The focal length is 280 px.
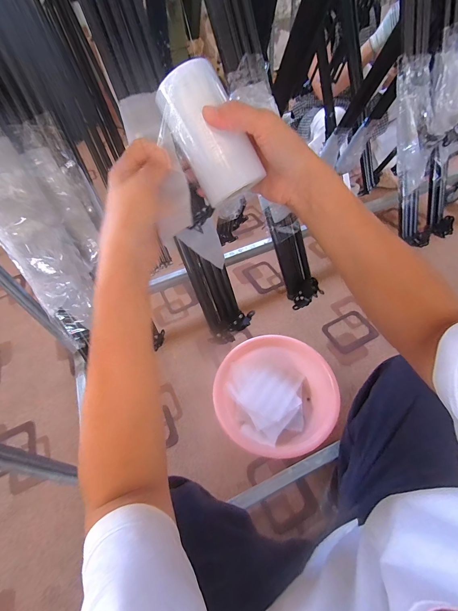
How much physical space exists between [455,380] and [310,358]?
0.65 metres

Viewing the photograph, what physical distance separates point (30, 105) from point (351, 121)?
62.0 cm

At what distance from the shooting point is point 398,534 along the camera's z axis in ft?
0.67

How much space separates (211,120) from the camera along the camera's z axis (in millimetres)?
221

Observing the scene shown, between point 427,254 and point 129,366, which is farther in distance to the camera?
point 427,254

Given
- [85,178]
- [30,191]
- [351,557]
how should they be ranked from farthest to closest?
1. [85,178]
2. [30,191]
3. [351,557]

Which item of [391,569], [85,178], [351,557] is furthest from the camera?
[85,178]

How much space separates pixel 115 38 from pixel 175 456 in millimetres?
896

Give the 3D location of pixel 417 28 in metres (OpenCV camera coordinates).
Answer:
(0.228, -0.335, 0.336)

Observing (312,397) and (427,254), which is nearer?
(312,397)

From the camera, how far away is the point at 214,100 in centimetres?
23.7

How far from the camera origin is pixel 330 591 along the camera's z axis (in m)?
0.19

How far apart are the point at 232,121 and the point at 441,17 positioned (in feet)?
1.16

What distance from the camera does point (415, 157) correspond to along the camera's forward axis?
393mm

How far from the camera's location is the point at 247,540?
34.8cm

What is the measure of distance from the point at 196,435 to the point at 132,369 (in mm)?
736

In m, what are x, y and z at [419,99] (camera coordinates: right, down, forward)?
(0.250, -0.270, 0.363)

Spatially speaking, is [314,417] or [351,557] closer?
[351,557]

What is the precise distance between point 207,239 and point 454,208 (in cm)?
169.9

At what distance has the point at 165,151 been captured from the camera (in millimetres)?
242

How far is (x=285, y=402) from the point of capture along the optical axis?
34.63 inches

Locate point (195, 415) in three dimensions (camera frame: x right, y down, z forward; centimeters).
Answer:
(-11.1, 36.4, 92.2)

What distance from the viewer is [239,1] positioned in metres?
0.26
